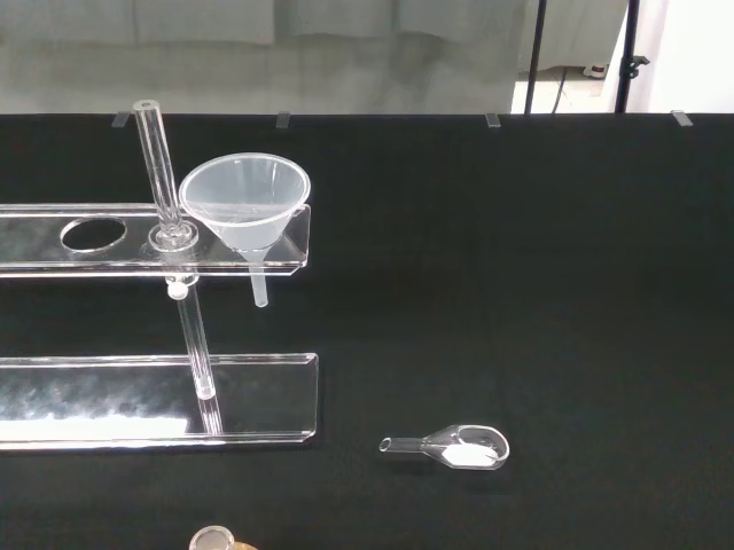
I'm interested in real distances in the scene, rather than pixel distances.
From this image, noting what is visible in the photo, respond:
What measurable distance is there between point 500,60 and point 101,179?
0.820m

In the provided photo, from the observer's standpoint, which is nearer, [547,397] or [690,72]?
[547,397]

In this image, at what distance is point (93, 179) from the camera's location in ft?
2.947

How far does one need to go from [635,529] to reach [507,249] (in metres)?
0.351

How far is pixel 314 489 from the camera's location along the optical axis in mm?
563

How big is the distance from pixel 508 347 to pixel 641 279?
194 millimetres

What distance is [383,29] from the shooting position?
1310 mm

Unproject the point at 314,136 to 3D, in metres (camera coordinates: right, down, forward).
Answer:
(-0.078, -0.199, 0.996)

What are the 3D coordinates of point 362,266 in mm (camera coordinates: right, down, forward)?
(-8, -11, 779)

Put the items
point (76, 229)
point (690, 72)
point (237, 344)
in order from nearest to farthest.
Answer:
point (76, 229) < point (237, 344) < point (690, 72)

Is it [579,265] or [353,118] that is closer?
[579,265]

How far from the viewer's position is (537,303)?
0.739 meters

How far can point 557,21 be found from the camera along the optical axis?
1.582 meters

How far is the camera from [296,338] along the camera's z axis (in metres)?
0.692

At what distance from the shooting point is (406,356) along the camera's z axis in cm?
67.5

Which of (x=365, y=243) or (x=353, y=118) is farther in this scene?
(x=353, y=118)

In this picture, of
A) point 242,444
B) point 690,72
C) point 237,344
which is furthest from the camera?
point 690,72

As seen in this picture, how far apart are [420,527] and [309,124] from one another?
0.651 m

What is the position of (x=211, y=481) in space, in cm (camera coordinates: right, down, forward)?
(-12.8, 16.6, 56.8)

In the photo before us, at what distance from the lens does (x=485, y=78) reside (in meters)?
1.393

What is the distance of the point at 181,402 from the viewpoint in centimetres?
62.6

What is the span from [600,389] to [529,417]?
7.9cm

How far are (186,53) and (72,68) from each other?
8.39 inches
